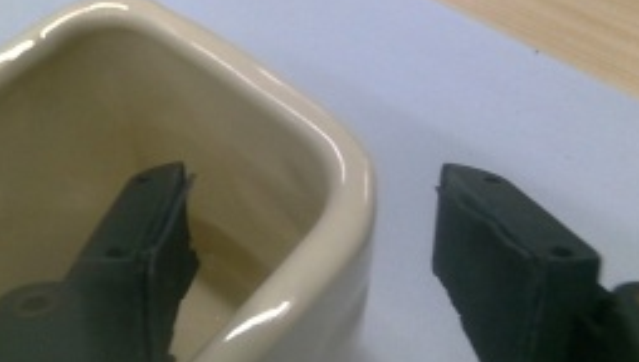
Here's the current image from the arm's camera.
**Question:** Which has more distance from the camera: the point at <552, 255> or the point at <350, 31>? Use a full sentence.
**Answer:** For the point at <350, 31> versus the point at <552, 255>, the deeper object is the point at <350, 31>.

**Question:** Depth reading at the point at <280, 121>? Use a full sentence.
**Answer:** The point at <280, 121> has a depth from the camera of 96 millimetres.

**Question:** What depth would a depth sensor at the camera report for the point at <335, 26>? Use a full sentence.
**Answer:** From where the picture was taken, the point at <335, 26> is about 252 millimetres away.

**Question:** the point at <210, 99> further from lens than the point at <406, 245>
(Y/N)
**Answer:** N.

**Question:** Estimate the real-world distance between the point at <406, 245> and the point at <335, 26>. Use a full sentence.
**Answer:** The distance separating the point at <406, 245> and the point at <335, 26> is roughly 111 millimetres.

